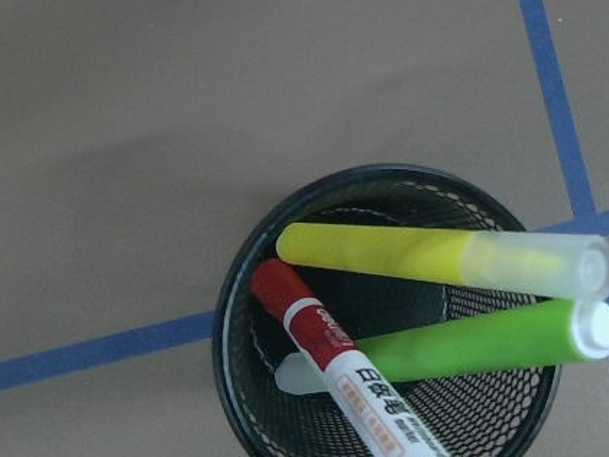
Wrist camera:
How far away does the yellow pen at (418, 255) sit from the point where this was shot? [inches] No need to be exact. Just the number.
7
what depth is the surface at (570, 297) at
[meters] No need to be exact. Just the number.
0.15
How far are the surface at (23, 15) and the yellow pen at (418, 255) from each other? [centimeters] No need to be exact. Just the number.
18
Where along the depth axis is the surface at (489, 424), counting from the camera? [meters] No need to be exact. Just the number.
0.19
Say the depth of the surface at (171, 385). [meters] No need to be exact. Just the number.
0.26
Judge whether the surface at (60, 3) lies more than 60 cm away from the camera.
Nope.
